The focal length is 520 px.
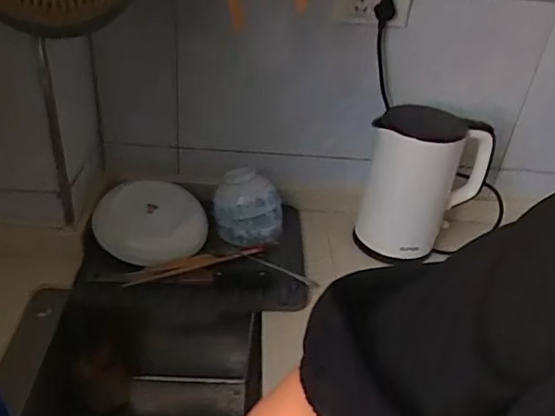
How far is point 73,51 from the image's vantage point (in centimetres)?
74.7

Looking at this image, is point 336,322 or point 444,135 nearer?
point 336,322

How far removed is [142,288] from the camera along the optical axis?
2.584 ft

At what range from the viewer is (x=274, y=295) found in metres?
0.828

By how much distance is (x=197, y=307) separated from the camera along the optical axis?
823mm

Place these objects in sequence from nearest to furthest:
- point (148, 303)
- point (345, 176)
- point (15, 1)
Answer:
point (15, 1) → point (148, 303) → point (345, 176)

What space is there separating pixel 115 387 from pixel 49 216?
0.974 ft

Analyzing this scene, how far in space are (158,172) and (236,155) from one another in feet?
0.506

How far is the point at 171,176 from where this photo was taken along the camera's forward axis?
40.46 inches

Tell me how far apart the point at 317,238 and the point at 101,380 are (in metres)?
0.460

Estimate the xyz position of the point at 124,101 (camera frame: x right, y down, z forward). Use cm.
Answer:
(-27.5, -19.1, 92.8)

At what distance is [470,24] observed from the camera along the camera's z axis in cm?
86.1

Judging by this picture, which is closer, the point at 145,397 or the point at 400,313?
the point at 400,313

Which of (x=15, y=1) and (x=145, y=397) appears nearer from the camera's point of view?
(x=15, y=1)

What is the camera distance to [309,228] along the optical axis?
1.013 metres

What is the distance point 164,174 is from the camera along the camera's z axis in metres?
1.016

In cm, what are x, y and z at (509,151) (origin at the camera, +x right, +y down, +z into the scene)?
(42.7, -10.5, 99.2)

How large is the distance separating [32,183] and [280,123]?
20.86 inches

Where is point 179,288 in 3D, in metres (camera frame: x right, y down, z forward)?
(-0.152, 0.124, 0.801)

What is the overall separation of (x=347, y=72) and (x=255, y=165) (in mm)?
231

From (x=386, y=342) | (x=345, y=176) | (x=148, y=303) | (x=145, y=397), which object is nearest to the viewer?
(x=386, y=342)

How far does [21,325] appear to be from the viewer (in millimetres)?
750

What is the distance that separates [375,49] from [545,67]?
286 millimetres
